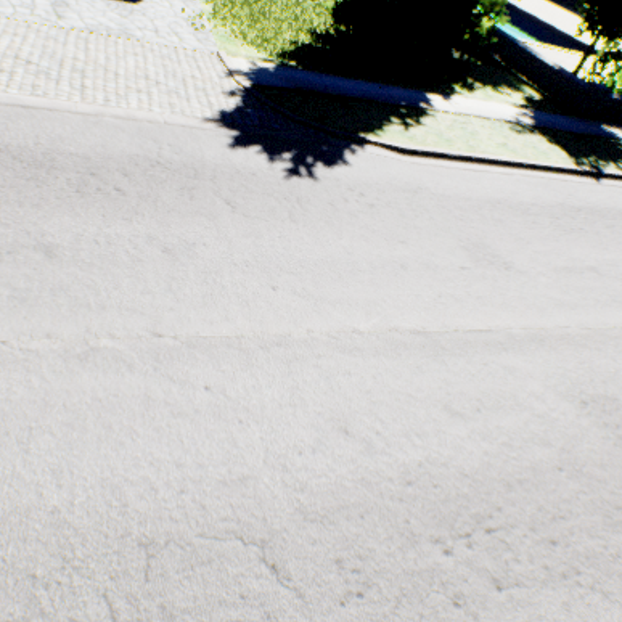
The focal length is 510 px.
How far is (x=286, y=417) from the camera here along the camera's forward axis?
4.85 meters

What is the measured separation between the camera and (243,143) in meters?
8.07

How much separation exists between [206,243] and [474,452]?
143 inches

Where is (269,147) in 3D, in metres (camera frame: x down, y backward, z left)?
(-2.76, -8.24, 0.70)

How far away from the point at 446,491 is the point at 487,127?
31.2ft

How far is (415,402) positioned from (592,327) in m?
3.43

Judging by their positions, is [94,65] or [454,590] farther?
[94,65]

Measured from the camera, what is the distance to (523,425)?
569 cm

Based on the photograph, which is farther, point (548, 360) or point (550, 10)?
point (550, 10)

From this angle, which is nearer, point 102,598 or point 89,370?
point 102,598

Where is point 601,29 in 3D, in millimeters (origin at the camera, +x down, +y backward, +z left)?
(-8738, -15263, -9007)

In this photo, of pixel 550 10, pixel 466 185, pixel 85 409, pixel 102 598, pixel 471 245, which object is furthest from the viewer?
pixel 550 10

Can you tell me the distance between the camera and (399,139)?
9820 millimetres

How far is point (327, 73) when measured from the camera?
11.4m

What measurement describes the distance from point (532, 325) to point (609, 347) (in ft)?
3.56

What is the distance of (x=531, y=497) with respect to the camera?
5110 mm

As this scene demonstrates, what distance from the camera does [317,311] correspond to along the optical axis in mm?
5906

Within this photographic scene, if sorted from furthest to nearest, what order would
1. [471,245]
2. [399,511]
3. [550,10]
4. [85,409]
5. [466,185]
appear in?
[550,10] → [466,185] → [471,245] → [399,511] → [85,409]

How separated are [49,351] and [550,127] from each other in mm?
13158

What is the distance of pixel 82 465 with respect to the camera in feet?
13.1

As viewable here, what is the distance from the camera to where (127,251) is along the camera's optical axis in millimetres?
5626

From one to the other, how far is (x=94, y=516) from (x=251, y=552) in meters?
1.15

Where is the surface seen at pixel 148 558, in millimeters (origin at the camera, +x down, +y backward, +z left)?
(1650, -3759, 1119)
